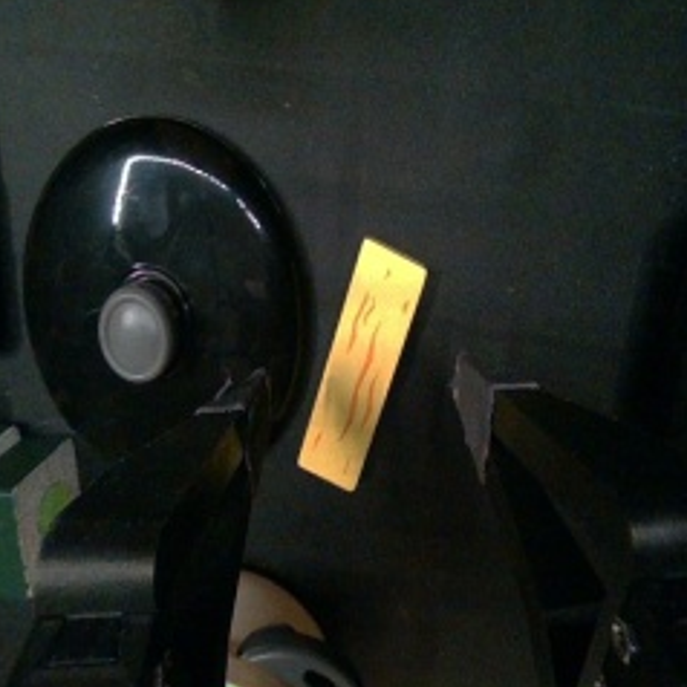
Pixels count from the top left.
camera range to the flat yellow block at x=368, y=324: 175 mm.
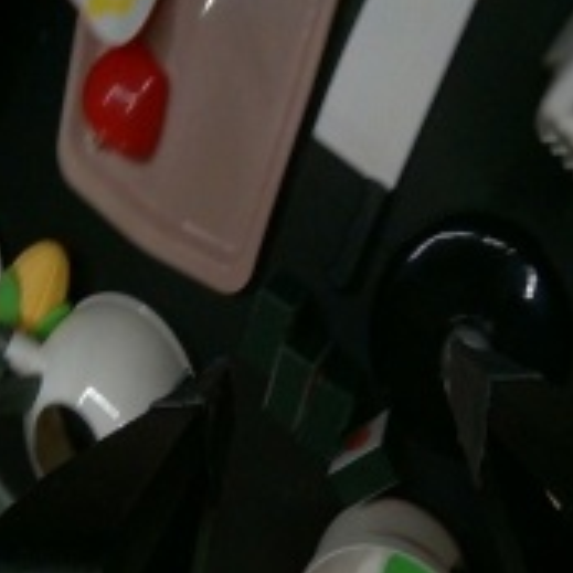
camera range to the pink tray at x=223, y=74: 328 mm.
